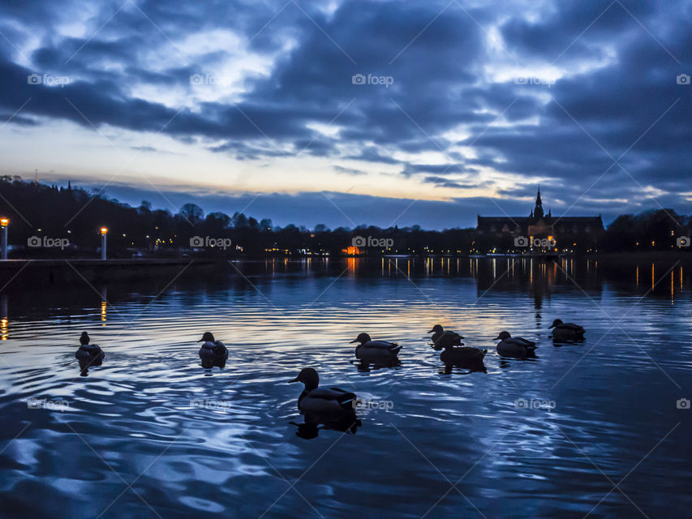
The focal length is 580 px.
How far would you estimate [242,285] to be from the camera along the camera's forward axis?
51777 millimetres

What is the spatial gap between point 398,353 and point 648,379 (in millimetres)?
6471

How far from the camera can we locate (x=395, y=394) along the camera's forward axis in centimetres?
1188

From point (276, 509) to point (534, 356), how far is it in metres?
11.2

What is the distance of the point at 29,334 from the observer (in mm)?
20399

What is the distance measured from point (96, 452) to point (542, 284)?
5008 cm

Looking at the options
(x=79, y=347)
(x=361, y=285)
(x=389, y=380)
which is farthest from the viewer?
(x=361, y=285)

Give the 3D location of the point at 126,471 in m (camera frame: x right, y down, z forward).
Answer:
(-2.94, 2.86, 7.86)

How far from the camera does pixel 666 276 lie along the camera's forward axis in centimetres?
6823

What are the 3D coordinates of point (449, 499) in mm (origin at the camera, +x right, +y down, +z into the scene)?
(1255, 2899, 6988)

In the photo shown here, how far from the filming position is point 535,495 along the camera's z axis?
22.9ft

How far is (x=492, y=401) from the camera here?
37.0ft

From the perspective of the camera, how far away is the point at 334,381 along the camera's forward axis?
13155 mm

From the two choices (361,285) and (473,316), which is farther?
(361,285)

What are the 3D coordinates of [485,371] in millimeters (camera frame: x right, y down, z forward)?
(3435, 2750, 14218)

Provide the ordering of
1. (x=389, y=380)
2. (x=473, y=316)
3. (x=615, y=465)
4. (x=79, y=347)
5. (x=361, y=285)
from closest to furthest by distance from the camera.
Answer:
(x=615, y=465), (x=389, y=380), (x=79, y=347), (x=473, y=316), (x=361, y=285)

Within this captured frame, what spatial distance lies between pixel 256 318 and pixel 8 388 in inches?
553

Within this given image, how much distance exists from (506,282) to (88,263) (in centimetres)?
4484

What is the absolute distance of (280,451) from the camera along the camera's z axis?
27.9ft

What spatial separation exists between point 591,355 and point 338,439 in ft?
33.6

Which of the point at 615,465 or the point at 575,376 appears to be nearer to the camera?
the point at 615,465

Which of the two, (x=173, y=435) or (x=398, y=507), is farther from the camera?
(x=173, y=435)

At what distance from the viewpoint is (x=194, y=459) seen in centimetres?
824
